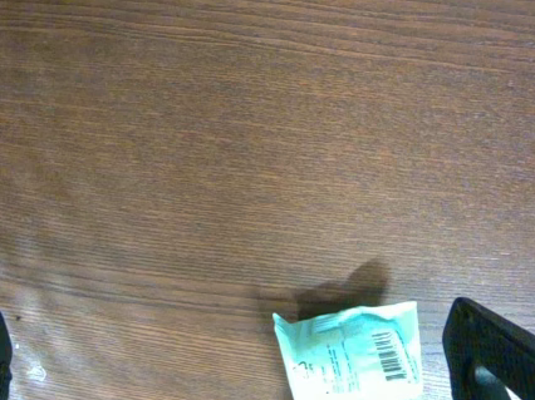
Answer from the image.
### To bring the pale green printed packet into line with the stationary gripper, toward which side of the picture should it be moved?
Left

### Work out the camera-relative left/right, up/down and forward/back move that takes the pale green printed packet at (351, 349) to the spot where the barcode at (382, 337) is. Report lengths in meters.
Right: 0.018 meters; up: 0.005 meters; forward: 0.002 meters

